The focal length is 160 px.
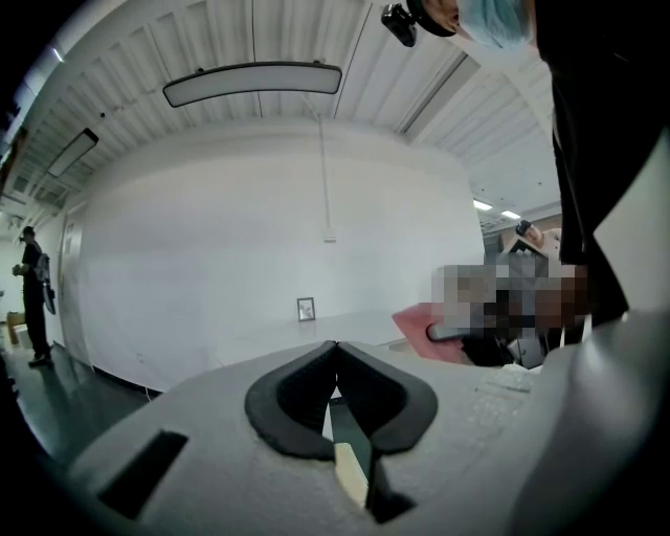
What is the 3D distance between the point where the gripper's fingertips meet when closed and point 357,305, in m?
1.07

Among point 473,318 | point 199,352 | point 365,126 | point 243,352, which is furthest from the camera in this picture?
point 365,126

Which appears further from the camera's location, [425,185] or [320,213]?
[425,185]

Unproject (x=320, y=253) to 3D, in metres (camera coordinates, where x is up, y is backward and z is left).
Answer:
(0.081, -1.125, 0.096)

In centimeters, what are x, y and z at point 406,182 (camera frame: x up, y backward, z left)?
(81.6, -137.8, -71.6)

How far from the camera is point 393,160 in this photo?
1376 millimetres

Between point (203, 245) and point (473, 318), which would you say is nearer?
point (473, 318)

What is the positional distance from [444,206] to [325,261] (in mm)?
1449

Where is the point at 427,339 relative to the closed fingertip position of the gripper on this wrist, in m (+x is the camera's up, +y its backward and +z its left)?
(-0.049, -0.077, -0.120)

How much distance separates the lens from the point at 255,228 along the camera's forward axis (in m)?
1.04

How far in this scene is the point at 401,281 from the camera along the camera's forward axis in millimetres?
1241

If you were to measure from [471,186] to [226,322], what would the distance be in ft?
10.62

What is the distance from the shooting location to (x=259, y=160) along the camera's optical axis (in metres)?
1.09

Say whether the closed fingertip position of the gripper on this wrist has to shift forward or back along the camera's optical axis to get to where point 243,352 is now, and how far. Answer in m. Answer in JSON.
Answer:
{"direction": "forward", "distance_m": 0.445}

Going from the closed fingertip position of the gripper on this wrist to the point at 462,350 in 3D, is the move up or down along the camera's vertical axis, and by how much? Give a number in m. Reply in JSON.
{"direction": "down", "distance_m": 0.061}

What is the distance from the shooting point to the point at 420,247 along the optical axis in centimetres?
132.1

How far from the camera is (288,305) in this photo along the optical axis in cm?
104.2

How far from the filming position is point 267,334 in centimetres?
78.3

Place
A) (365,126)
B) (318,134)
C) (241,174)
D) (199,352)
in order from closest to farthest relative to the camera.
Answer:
(199,352), (241,174), (318,134), (365,126)

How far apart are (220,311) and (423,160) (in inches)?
96.16

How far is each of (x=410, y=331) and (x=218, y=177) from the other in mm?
1540

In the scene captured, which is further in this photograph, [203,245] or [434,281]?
[434,281]

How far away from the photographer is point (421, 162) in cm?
147.2

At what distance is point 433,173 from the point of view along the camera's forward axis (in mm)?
1499

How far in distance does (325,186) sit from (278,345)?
1.14 meters

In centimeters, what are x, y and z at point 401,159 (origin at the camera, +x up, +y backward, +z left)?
(111.1, -140.6, -70.6)

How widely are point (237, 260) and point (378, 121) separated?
1952mm
